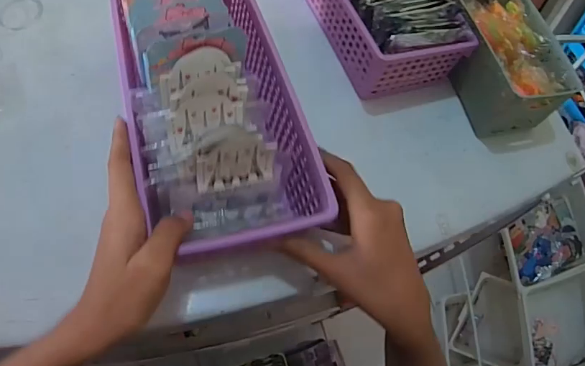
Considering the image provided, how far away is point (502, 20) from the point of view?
0.39 meters

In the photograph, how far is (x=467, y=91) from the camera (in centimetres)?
40.4

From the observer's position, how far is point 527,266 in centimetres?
112.5

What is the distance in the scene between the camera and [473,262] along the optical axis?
57.97 inches

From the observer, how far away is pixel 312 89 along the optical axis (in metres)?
0.39

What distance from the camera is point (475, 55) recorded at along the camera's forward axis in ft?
1.24

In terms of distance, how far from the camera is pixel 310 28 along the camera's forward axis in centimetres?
42.8

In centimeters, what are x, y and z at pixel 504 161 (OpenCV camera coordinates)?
(21.1, -1.2, 40.1)

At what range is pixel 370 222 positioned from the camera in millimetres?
264

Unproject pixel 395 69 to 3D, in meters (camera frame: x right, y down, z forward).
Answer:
(0.091, -0.093, 0.367)

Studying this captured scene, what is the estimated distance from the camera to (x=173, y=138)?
0.26 m

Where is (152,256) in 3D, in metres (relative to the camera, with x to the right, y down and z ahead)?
(-0.071, 0.040, 0.223)
